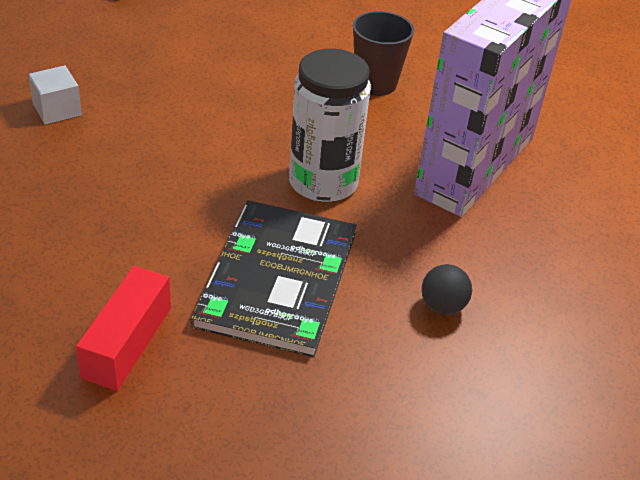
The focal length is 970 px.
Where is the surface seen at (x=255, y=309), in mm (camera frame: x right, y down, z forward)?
(-60, 65, 906)

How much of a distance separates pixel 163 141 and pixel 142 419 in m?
0.382

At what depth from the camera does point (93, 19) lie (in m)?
1.273

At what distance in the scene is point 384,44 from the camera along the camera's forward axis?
1130 mm

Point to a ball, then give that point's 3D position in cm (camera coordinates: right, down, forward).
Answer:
[446,289], at (11.8, 4.6, 90.4)

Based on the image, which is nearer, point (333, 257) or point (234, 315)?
point (234, 315)

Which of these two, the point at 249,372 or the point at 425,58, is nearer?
the point at 249,372

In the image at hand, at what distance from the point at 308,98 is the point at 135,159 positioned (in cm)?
23.2

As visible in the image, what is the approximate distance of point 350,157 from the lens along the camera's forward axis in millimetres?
1004

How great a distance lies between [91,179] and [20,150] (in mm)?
95

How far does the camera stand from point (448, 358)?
89.7 cm

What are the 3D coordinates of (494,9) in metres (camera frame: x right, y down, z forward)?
(0.172, -0.228, 0.958)

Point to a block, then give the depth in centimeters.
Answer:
(124,328), 83.8 centimeters

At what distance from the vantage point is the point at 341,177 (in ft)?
3.335

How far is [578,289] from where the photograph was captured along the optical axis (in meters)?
0.975

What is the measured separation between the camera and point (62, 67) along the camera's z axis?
1114 mm

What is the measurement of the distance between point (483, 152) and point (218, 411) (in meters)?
0.386

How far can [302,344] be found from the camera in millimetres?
879

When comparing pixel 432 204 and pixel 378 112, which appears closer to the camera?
pixel 432 204
